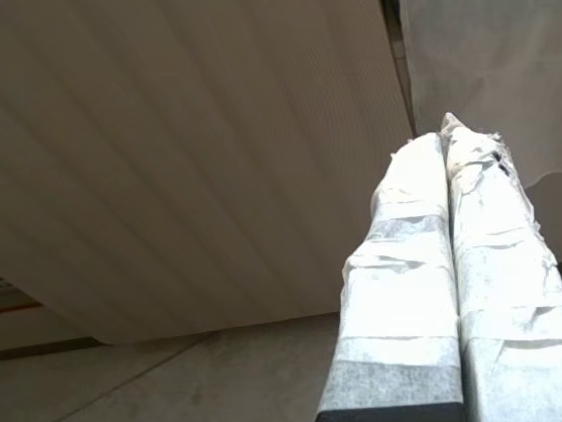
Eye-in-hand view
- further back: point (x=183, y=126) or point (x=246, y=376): point (x=246, y=376)
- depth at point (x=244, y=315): 29 inches
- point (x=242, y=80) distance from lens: 16 inches
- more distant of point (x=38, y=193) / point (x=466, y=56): point (x=38, y=193)
